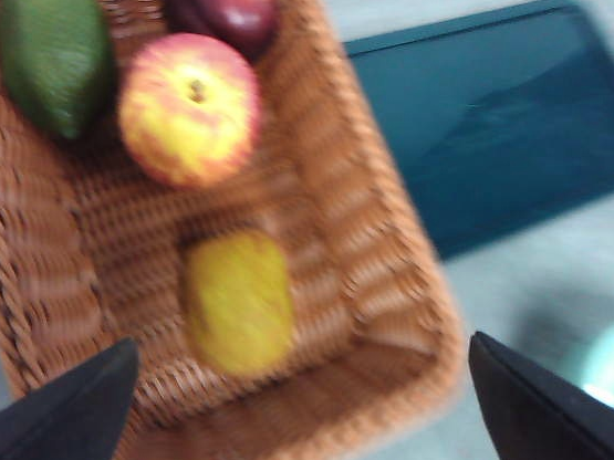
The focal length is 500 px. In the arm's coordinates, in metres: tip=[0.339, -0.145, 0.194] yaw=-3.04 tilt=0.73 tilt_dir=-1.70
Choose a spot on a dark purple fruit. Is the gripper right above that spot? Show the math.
Dark purple fruit: at (227, 2)
Spot straight below the gripper: (250, 383)
Gap right in the image ≈ -0.026 m
Gap up in the image ≈ 0.183 m
Image right, in the arm's axes = (cos(yaw), sin(yaw)) = (cos(-3.04), sin(-3.04)) = (-0.995, -0.101)
Image up, in the arm's axes = (-sin(yaw), cos(yaw)) = (0.101, -0.995)
Move = gap right × image right + gap up × image up = -0.026 × (-0.995, -0.101) + 0.183 × (0.101, -0.995) = (0.044, -0.179) m
Target = tip + move = (0.339, -0.145) + (0.044, -0.179) = (0.383, -0.324) m
Length of the move = √(0.044² + (-0.179)²) = 0.184 m
Lined up (within 0.02 m)? 0.184 ≥ 0.02, so no
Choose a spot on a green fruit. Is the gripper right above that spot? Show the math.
Green fruit: at (53, 52)
Spot straight below the gripper: (250, 383)
Gap right in the image ≈ -0.105 m
Gap up in the image ≈ 0.146 m
Image right, in the arm's axes = (cos(yaw), sin(yaw)) = (cos(-3.04), sin(-3.04)) = (-0.995, -0.101)
Image up, in the arm's axes = (-sin(yaw), cos(yaw)) = (0.101, -0.995)
Move = gap right × image right + gap up × image up = -0.105 × (-0.995, -0.101) + 0.146 × (0.101, -0.995) = (0.119, -0.135) m
Target = tip + move = (0.339, -0.145) + (0.119, -0.135) = (0.458, -0.280) m
Length of the move = √(0.119² + (-0.135)²) = 0.180 m
Lined up (within 0.02 m)? 0.180 ≥ 0.02, so no
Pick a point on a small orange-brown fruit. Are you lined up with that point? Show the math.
Small orange-brown fruit: at (238, 300)
Spot straight below the gripper: (250, 383)
Gap right in the image ≈ -0.012 m
Gap up in the image ≈ 0.033 m
Image right, in the arm's axes = (cos(yaw), sin(yaw)) = (cos(-3.04), sin(-3.04)) = (-0.995, -0.101)
Image up, in the arm's axes = (-sin(yaw), cos(yaw)) = (0.101, -0.995)
Move = gap right × image right + gap up × image up = -0.012 × (-0.995, -0.101) + 0.033 × (0.101, -0.995) = (0.015, -0.032) m
Target = tip + move = (0.339, -0.145) + (0.015, -0.032) = (0.354, -0.177) m
Length of the move = √(0.015² + (-0.032)²) = 0.035 m
Lined up (within 0.02 m)? 0.035 ≥ 0.02, so no
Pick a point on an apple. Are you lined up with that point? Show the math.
Apple: at (190, 108)
Spot straight below the gripper: (250, 383)
Gap right in the image ≈ -0.038 m
Gap up in the image ≈ 0.116 m
Image right, in the arm's axes = (cos(yaw), sin(yaw)) = (cos(-3.04), sin(-3.04)) = (-0.995, -0.101)
Image up, in the arm's axes = (-sin(yaw), cos(yaw)) = (0.101, -0.995)
Move = gap right × image right + gap up × image up = -0.038 × (-0.995, -0.101) + 0.116 × (0.101, -0.995) = (0.050, -0.112) m
Target = tip + move = (0.339, -0.145) + (0.050, -0.112) = (0.389, -0.257) m
Length of the move = √(0.050² + (-0.112)²) = 0.123 m
Lined up (within 0.02 m)? 0.123 ≥ 0.02, so no
